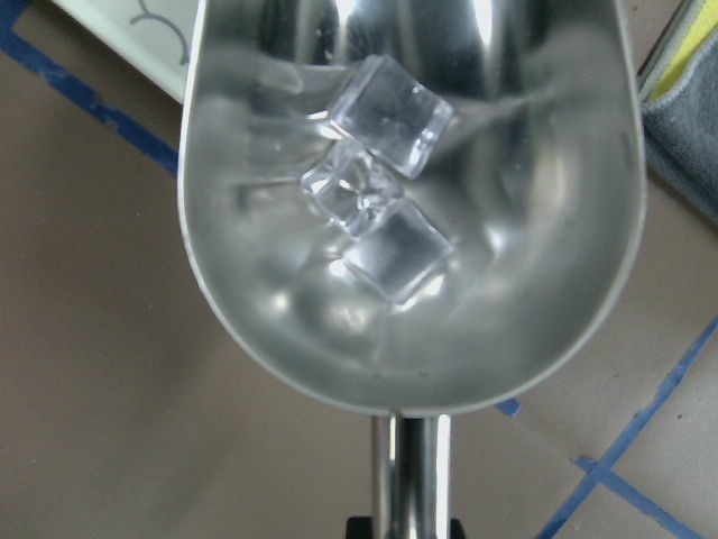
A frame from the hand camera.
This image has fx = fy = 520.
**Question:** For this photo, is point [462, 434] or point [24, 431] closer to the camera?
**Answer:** point [24, 431]

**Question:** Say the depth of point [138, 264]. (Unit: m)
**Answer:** about 0.249 metres

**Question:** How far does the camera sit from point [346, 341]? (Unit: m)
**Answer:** about 0.127 metres

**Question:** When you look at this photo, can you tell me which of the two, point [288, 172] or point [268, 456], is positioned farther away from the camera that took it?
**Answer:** point [268, 456]

